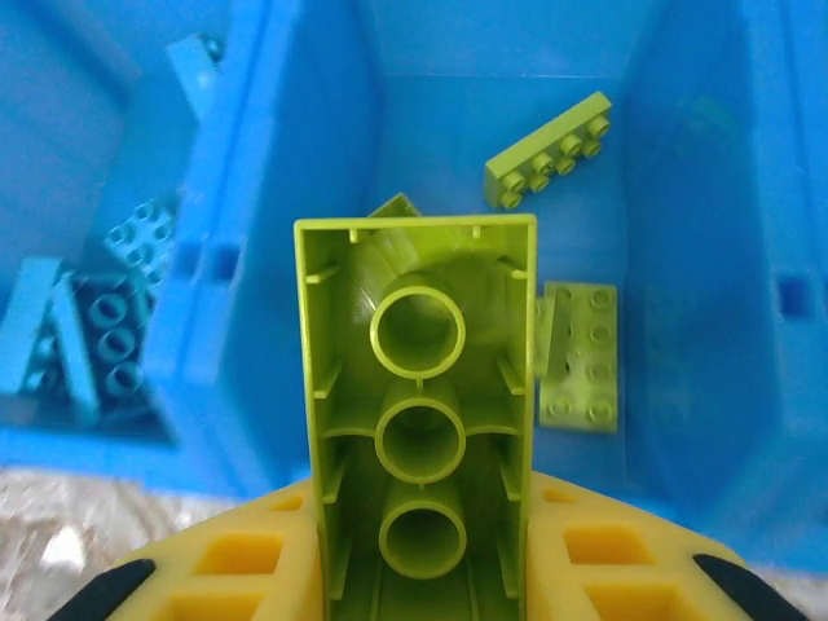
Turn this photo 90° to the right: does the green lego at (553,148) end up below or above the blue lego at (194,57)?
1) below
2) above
1
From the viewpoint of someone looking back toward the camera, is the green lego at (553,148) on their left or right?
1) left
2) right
1
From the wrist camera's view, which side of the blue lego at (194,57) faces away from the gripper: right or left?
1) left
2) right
1
